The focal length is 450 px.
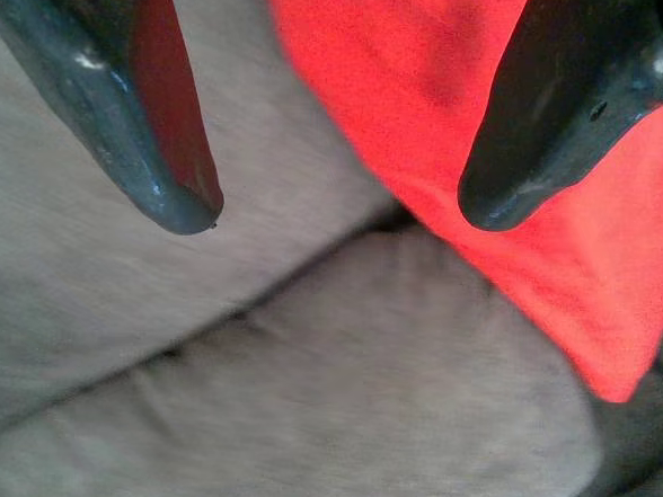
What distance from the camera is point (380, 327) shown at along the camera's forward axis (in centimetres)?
25.6

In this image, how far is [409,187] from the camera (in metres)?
0.21

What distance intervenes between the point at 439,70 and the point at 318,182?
135 millimetres

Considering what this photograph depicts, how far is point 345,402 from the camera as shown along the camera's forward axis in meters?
0.26

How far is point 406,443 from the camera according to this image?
25.7 centimetres

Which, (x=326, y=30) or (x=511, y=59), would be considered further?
(x=326, y=30)

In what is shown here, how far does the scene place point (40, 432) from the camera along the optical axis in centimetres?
34.0

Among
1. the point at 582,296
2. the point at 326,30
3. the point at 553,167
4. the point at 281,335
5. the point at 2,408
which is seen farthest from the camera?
the point at 2,408

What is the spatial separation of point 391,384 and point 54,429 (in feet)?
0.86

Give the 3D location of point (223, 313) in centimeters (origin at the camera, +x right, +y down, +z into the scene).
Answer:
(-7.4, 4.5, 30.6)

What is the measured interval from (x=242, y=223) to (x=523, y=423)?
0.20m

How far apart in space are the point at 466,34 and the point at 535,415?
0.751ft

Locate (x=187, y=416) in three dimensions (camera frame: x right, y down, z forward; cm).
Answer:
(-9.3, 10.9, 29.0)

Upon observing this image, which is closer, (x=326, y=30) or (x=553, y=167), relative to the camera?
(x=553, y=167)

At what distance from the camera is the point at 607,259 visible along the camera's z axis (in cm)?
19.8

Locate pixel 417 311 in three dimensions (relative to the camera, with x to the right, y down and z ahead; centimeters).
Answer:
(4.9, 3.6, 25.3)

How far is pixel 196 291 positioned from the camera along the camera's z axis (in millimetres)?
282

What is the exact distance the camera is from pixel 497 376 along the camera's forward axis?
0.825ft

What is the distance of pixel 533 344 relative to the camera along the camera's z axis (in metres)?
0.26

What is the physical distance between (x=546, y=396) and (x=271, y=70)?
243 mm

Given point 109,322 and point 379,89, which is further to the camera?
point 109,322

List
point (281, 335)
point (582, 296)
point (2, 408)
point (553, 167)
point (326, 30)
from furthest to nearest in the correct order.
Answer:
point (2, 408) > point (281, 335) > point (582, 296) > point (326, 30) > point (553, 167)

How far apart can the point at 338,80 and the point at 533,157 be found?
0.360ft
